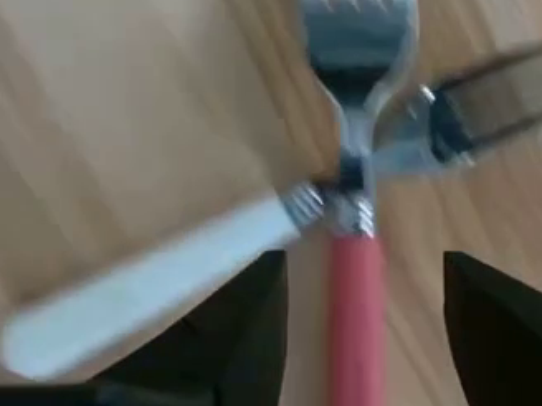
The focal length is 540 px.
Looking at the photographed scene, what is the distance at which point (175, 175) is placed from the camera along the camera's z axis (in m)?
0.15

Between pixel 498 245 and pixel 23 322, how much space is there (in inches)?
5.23

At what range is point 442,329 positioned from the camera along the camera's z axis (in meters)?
0.16

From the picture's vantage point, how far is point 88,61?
140 mm

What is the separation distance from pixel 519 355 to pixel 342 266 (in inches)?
3.15

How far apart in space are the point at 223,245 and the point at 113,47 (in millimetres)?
59

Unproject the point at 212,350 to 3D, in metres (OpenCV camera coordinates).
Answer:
(-0.007, 0.018, 0.067)

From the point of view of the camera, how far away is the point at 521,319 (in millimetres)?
71

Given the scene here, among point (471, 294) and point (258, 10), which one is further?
point (258, 10)

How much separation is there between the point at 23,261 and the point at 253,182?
0.07 metres

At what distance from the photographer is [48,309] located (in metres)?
0.15

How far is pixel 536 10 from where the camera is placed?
13.9cm

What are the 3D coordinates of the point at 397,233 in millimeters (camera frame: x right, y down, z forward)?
(36, 9, 152)

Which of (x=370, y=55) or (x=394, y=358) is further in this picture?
(x=394, y=358)

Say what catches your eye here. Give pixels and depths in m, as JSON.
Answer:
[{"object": "white-handled fork", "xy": [137, 286], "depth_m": 0.147}, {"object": "red-handled fork", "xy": [352, 314], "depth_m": 0.151}]

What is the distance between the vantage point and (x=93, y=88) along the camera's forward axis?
0.465 feet

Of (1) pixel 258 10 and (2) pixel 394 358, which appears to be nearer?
(1) pixel 258 10

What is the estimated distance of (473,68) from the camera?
14.2 centimetres
